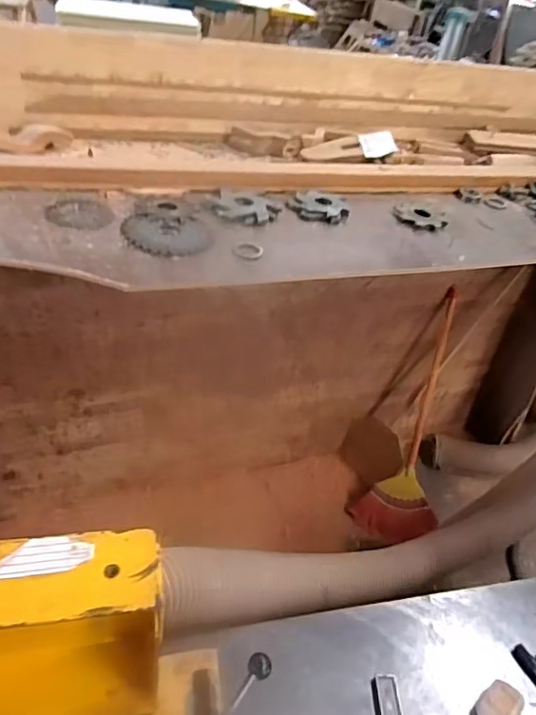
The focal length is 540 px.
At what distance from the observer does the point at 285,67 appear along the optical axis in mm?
1192

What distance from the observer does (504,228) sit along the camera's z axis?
1.138 metres

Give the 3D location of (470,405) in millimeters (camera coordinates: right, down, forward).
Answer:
(915, 216, 2446)

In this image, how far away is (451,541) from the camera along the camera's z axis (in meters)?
2.119

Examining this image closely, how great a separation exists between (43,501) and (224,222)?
128.2 centimetres

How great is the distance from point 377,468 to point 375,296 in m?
0.659

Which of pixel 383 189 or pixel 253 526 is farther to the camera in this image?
pixel 253 526

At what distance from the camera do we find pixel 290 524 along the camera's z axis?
2.122m

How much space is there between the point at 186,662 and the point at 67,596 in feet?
0.768

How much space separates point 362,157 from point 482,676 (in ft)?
3.379

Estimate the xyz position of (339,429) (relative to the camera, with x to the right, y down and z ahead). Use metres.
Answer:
(0.268, 0.268, 2.027)

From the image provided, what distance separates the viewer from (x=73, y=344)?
4.981ft

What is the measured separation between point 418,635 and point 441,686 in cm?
6.9

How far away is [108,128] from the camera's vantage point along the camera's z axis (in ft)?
3.740

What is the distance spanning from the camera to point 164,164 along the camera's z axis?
3.565 ft

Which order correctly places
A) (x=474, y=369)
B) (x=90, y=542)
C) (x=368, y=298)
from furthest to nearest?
(x=474, y=369) > (x=368, y=298) > (x=90, y=542)

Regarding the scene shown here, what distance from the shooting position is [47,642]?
0.574 metres

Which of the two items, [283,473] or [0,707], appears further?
[283,473]

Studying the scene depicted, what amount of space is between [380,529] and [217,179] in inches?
59.09

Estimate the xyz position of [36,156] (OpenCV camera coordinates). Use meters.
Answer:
(-0.428, -0.371, 1.002)

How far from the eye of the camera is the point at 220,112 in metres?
1.177

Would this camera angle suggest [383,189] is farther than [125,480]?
No

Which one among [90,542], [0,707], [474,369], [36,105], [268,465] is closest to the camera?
[90,542]
